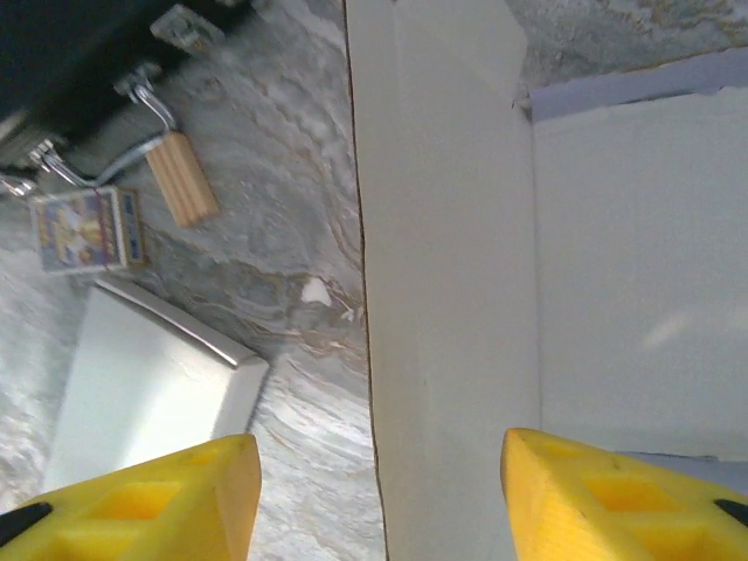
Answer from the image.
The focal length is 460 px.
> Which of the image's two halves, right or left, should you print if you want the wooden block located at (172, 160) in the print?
left
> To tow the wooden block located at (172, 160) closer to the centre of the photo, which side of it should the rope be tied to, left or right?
right
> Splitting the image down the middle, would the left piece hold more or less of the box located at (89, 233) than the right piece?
more
